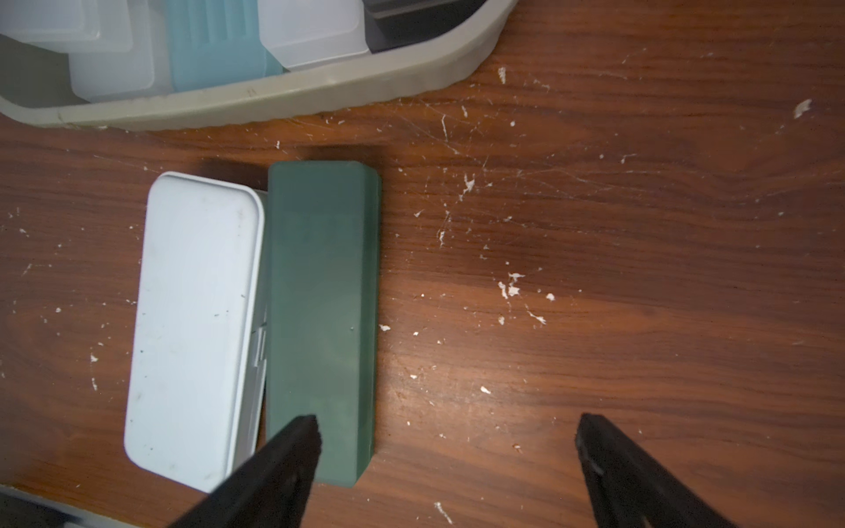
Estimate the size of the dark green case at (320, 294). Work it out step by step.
True size ≈ 19.5 cm
Edge pixels: (318, 482), (323, 161)
Apparent size = sqrt((323 - 318)^2 + (482 - 161)^2) = 321 px
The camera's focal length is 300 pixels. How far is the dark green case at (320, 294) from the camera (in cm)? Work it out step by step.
Depth = focal length * true size / apparent size = 300 * 19.5 / 321 = 18.2 cm
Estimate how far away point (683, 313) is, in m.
0.180
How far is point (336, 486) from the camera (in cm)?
22.1
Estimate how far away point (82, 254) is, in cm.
25.9
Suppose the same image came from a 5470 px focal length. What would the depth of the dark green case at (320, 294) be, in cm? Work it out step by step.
Depth = focal length * true size / apparent size = 5470 * 19.5 / 321 = 332.3 cm
